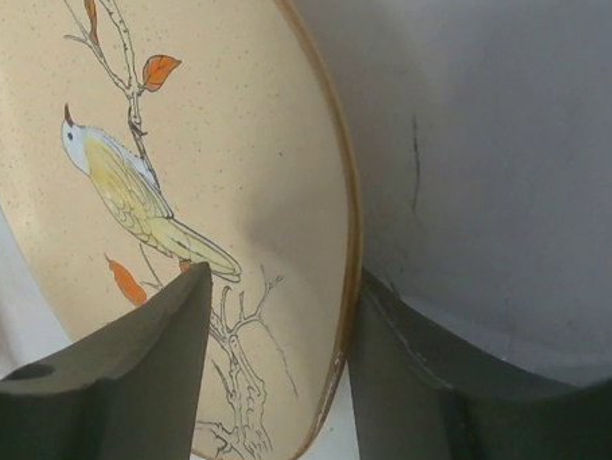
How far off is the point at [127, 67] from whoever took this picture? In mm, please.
171

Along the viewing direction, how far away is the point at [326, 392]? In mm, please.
165

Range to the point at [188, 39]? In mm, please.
146

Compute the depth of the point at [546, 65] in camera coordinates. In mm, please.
104

